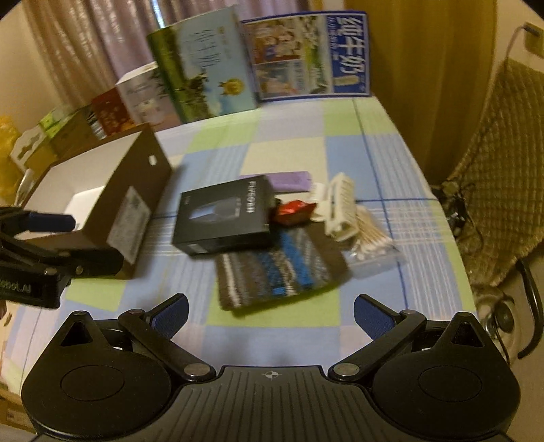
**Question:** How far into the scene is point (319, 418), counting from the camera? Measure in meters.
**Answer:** roughly 0.041 meters

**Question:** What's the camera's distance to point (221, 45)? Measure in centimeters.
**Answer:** roughly 42.8 centimeters

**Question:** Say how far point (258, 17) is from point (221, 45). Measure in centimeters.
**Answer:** roughly 10.7 centimeters

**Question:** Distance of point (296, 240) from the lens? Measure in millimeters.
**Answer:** roughly 289 millimeters

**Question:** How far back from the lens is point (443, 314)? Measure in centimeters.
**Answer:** roughly 22.3 centimeters

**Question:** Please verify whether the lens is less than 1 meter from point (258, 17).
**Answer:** yes

